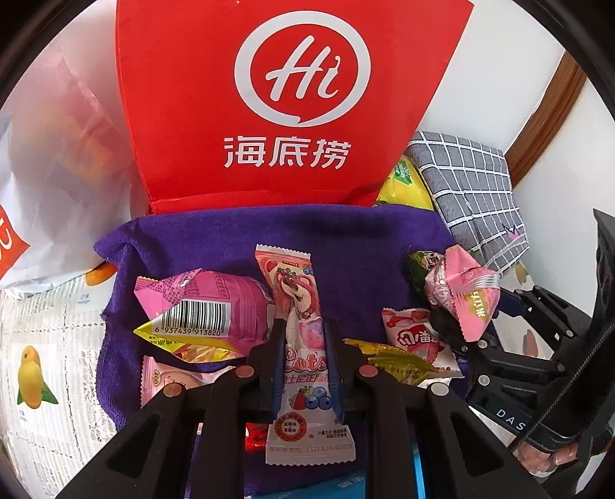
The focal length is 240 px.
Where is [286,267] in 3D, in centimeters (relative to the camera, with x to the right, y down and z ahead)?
(-0.9, 0.0, 13.8)

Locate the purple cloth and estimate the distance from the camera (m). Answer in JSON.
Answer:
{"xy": [346, 238], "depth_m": 0.230}

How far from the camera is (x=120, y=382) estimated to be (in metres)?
0.10

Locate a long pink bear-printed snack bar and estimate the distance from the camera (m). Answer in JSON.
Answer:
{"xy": [298, 307], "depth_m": 0.120}

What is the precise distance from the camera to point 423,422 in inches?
2.32

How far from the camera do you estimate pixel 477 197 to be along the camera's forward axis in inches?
11.36

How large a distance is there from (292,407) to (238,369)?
0.091 feet

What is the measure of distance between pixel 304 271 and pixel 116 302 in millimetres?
132

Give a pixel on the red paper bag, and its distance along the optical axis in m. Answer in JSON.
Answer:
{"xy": [292, 104], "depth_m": 0.124}

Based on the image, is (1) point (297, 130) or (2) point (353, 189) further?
(2) point (353, 189)

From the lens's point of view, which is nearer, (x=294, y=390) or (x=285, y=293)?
(x=294, y=390)

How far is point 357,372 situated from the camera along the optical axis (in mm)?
77

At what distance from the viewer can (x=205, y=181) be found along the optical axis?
0.16m

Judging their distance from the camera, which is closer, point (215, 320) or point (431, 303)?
point (215, 320)

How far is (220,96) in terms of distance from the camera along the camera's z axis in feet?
0.35

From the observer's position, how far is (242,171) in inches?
6.46

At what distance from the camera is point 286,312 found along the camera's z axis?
0.11 metres

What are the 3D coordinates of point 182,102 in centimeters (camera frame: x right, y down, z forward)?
(-7.1, -9.7, 10.1)

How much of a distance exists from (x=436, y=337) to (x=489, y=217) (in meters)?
0.28

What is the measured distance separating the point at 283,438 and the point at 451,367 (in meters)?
0.14
